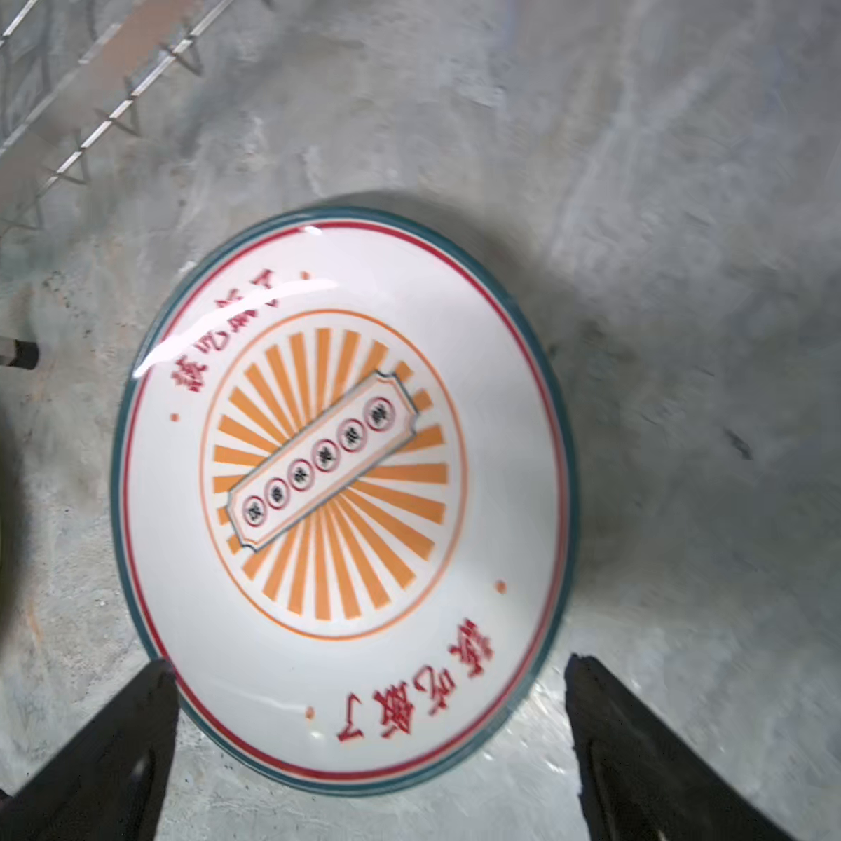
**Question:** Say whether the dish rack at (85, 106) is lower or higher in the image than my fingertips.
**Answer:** In the image, the dish rack at (85, 106) appears higher than the fingertips.

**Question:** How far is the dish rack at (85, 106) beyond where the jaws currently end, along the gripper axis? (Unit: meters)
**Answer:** Roughly 0.125 m ahead of the tips.

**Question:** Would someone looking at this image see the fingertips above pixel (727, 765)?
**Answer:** Yes.

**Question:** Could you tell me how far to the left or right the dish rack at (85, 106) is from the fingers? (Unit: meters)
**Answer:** It's 0.093 m to the left.

